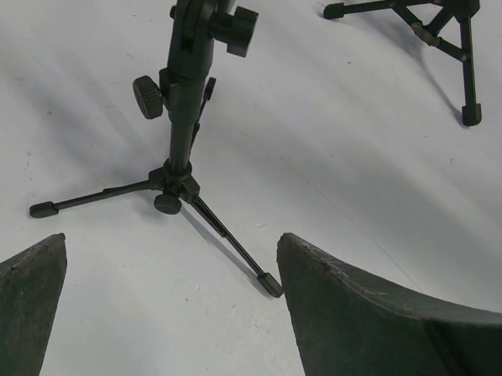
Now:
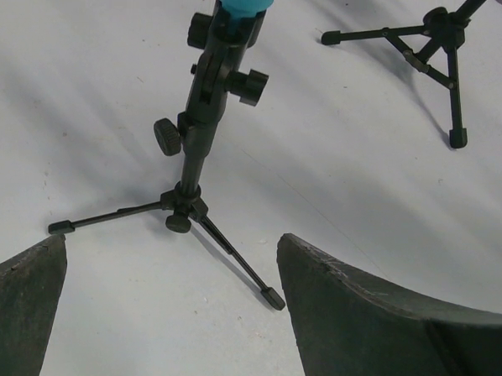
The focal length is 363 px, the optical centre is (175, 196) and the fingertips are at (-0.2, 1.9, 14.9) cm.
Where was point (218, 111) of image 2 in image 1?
[203, 64]
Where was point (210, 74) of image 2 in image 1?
[190, 14]
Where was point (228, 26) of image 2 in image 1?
out of view
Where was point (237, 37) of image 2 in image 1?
out of view
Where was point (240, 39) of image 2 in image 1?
out of view
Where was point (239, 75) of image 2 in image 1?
[224, 16]
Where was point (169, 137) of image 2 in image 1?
[148, 95]
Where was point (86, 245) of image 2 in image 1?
[70, 228]
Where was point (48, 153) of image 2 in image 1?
[31, 132]
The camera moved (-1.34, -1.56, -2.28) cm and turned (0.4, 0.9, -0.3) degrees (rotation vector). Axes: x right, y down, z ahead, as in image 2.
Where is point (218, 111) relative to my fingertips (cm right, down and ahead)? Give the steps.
In image 1: (203, 64)
Lens distortion: small
Corrected for the turn = (203, 64) rotated by (-0.4, -0.9, 0.3) degrees = (198, 67)
Parallax in y = 67 - 111 = -44 px
Pixels from centre = 67 - 196 = -129 px
Depth = (focal length * move down - pixels from centre * move ahead) / parallax = (363 * (-1.56) - (-129) * (-2.28)) / (-44) = (-566.28 - 294.12) / (-44) = -860.4 / (-44) = 19.6 cm
Right of the camera = (x - centre x) * depth / focal length = (218 - 175) * 19.6 / 363 = 2.3 cm
Down from the camera = (y - centre y) * depth / focal length = (111 - 196) * 19.6 / 363 = -4.6 cm
Offset = (right, down, depth) - fingertips = (2.3, -4.6, 19.6) - (-0.2, 1.9, 14.9) = (2.5, -6.5, 4.7) cm
Would closing now pinch that exact spot? no
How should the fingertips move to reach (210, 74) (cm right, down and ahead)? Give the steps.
In image 1: (190, 14)
Lens distortion: small
Corrected for the turn = (190, 14) rotated by (-0.4, -0.9, 0.3) degrees = (185, 17)
Parallax in y = 17 - 74 = -57 px
Pixels from centre = 17 - 196 = -179 px
Depth = (focal length * move down - pixels from centre * move ahead) / parallax = (363 * (-1.56) - (-179) * (-2.28)) / (-57) = (-566.28 - 408.12) / (-57) = -974.4 / (-57) = 17.1 cm
Right of the camera = (x - centre x) * depth / focal length = (210 - 175) * 17.1 / 363 = 1.6 cm
Down from the camera = (y - centre y) * depth / focal length = (74 - 196) * 17.1 / 363 = -5.7 cm
Offset = (right, down, depth) - fingertips = (1.6, -5.7, 17.1) - (-0.2, 1.9, 14.9) = (1.8, -7.6, 2.2) cm
Would closing now pinch that exact spot? no
